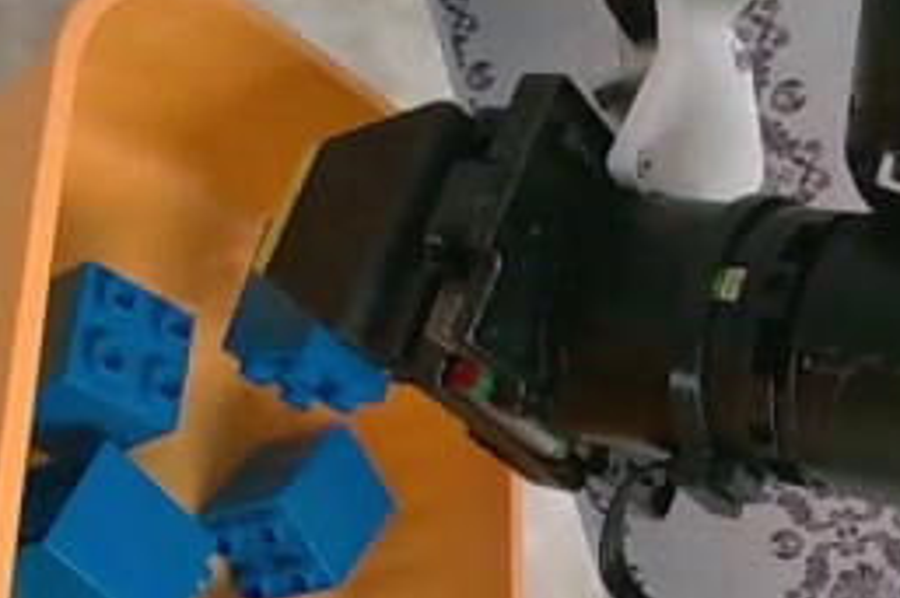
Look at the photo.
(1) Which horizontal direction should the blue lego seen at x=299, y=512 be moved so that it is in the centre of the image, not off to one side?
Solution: right
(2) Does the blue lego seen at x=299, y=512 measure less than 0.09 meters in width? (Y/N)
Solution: Y
